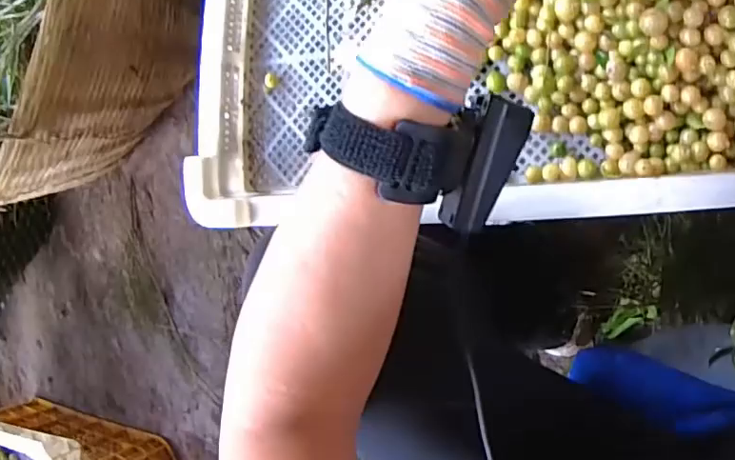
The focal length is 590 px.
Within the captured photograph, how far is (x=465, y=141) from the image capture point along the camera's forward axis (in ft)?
0.885

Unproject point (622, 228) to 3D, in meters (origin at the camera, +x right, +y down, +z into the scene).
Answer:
(0.311, 0.002, 0.674)

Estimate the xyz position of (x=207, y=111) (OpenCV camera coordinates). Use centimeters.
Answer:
(-15.8, -10.5, 54.4)

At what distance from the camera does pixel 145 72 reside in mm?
784

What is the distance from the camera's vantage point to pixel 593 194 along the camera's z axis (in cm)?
39.8

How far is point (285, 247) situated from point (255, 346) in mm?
48

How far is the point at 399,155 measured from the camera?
0.241m

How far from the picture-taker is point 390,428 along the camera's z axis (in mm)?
393

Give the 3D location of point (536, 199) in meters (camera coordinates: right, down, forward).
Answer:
(0.124, -0.022, 0.417)

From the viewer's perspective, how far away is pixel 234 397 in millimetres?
274

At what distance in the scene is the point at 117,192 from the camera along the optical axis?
1.086m

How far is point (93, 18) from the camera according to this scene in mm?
643

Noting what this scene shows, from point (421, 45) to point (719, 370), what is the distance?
0.474m

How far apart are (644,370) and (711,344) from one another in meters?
0.075

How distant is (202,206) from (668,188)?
0.388 m

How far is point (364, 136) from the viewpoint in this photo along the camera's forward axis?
0.791ft

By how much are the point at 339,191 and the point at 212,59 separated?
0.351m
